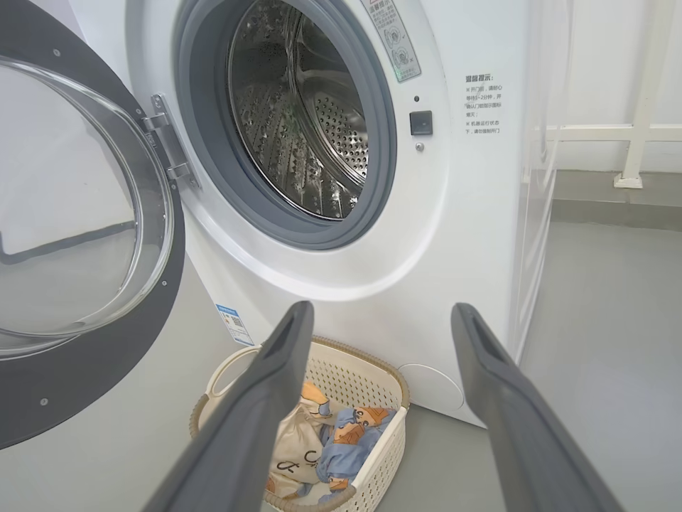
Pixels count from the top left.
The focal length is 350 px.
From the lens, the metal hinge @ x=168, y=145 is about 56 cm away.
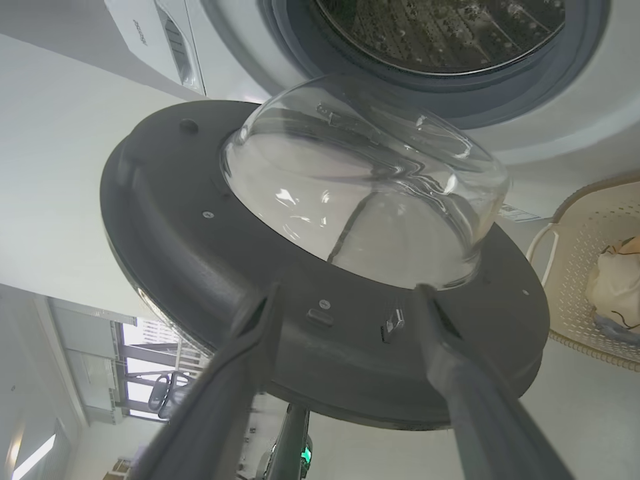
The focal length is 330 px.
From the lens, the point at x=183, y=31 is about 43 cm away.
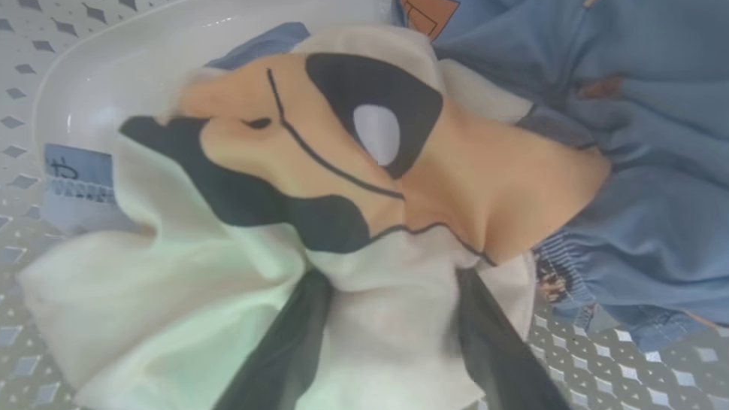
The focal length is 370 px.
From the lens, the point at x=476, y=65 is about 12 cm away.
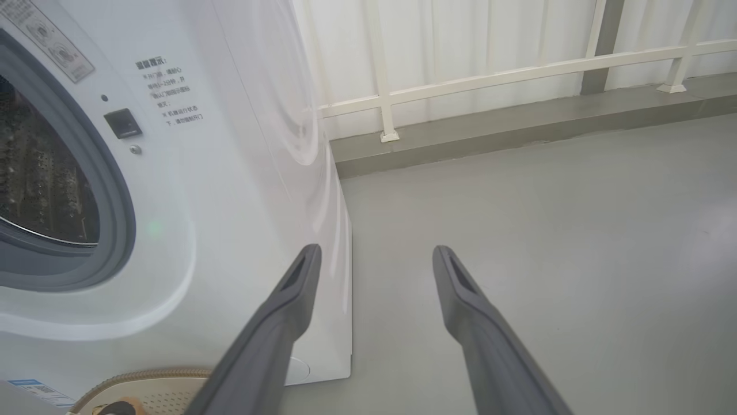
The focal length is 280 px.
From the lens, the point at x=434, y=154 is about 107 cm away.
